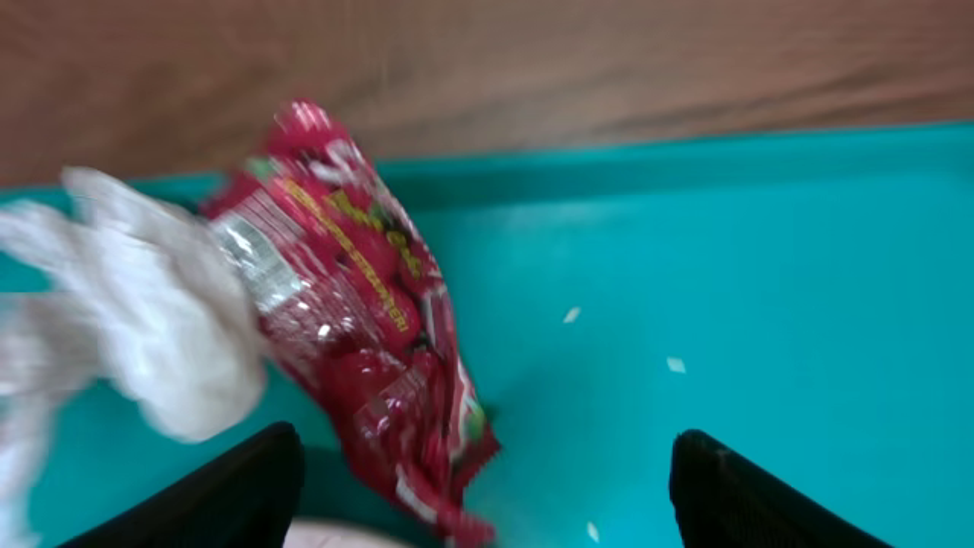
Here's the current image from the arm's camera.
Prompt: which way to nudge the arm for the teal tray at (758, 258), left or right
Response: Right

Prompt: Along the approach axis, how far is the teal tray ahead of the jaws? No need to be exact.
Response: Around 10 cm

